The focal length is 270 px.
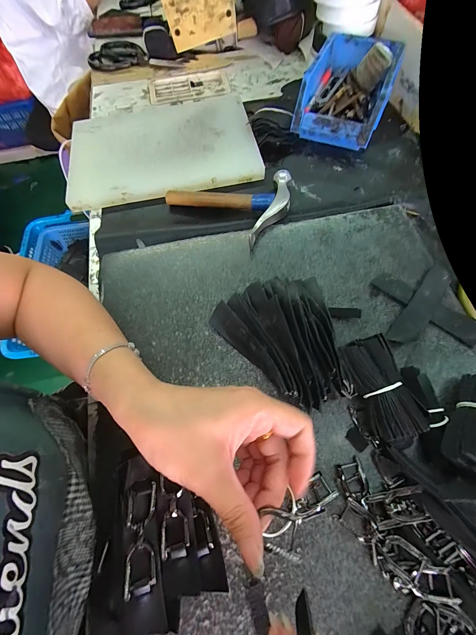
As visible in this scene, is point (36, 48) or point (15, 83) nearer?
point (36, 48)

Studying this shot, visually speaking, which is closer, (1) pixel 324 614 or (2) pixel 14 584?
(2) pixel 14 584

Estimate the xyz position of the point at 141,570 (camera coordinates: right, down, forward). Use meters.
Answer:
(-0.072, 0.189, 0.203)

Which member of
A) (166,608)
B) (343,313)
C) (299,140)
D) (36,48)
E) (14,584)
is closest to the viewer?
(14,584)

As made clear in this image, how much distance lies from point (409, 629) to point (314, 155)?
1.751 ft

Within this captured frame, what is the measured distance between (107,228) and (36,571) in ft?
1.18

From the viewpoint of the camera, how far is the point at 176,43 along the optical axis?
1.721 feet

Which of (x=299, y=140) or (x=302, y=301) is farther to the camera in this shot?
(x=299, y=140)

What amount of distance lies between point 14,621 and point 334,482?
0.22 meters

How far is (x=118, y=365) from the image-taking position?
19.7 cm

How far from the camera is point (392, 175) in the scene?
40.4 centimetres

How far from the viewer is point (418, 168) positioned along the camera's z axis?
402mm

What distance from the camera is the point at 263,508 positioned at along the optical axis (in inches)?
6.81

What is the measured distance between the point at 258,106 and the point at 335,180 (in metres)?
0.19

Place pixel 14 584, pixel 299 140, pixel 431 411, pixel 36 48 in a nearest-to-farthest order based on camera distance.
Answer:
pixel 14 584 → pixel 431 411 → pixel 299 140 → pixel 36 48

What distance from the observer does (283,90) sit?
19.17 inches

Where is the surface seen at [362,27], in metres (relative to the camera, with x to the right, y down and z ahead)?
(0.208, -0.484, 0.453)

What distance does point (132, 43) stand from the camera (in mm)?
563

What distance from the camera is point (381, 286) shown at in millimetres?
314

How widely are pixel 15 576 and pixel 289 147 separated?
0.53 m

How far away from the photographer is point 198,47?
0.53 meters

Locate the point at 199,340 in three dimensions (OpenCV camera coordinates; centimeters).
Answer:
(-4.3, 2.5, 29.9)

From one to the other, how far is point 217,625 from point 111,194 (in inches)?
19.01
